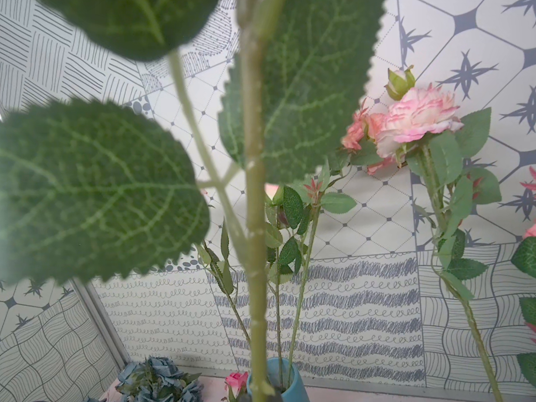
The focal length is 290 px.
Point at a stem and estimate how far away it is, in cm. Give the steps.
Location: (315, 209)
Endpoints: (288, 381), (316, 205)
Apparent size = √((316 − 288)² + (381 − 205)²) = 178 px
True size ≈ 22.6 cm
Depth = focal length × true size / apparent size = 290 × 22.6 / 178 = 36.8 cm
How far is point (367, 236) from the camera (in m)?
0.494
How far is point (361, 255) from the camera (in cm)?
51.0
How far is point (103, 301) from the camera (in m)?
0.823
